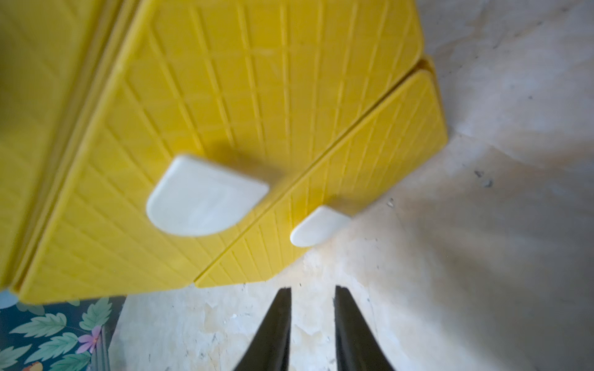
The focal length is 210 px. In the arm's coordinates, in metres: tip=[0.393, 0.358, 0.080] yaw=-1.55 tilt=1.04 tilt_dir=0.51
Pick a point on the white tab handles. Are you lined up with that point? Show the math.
White tab handles: at (318, 227)
Going straight down, the gripper lands at: (366, 292)
Error right in the image ≈ -0.009 m
Error up in the image ≈ 0.035 m
Image right, in the arm's axes = (cos(yaw), sin(yaw)) = (cos(-1.55), sin(-1.55)) = (0.021, -1.000)
Image up, in the arm's axes = (-sin(yaw), cos(yaw)) = (1.000, 0.021)
Move = error right × image right + error up × image up = -0.009 × (0.021, -1.000) + 0.035 × (1.000, 0.021) = (0.035, 0.010) m
Goal = tip + move = (0.393, 0.358) + (0.035, 0.010) = (0.428, 0.368) m
Distance to move = √(0.035² + 0.010²) = 0.036 m
Lined up (within 0.02 m)? 0.036 ≥ 0.02, so no
